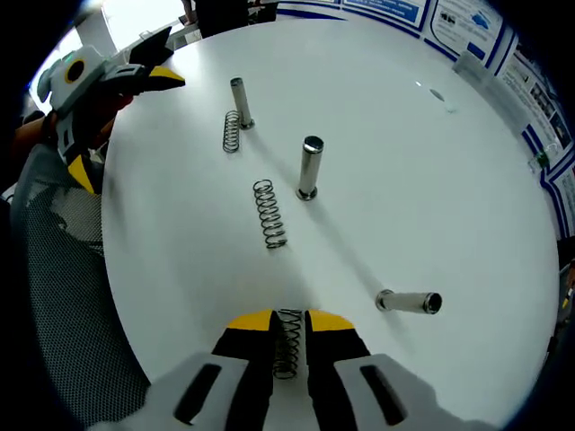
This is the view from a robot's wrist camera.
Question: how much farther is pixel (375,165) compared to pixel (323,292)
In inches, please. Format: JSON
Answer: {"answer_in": 1.4}

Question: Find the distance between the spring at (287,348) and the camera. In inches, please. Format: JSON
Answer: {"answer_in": 4.3}

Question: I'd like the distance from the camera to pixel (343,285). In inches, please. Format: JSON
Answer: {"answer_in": 4.9}

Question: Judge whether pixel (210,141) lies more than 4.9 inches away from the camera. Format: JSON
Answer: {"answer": true}

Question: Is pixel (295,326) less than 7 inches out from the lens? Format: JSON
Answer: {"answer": true}

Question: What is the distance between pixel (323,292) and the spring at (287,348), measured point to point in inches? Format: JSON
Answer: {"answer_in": 1.9}

